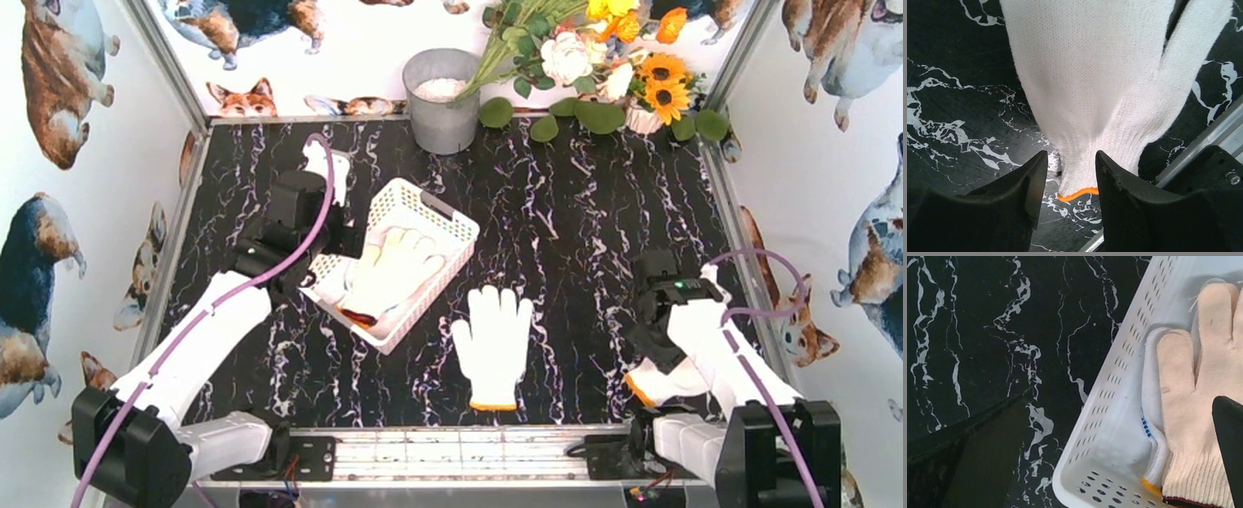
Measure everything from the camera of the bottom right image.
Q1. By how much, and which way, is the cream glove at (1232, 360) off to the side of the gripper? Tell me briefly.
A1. About 0.100 meters to the right.

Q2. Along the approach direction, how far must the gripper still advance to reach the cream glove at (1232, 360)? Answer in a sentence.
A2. The cream glove at (1232, 360) is 0.104 meters ahead.

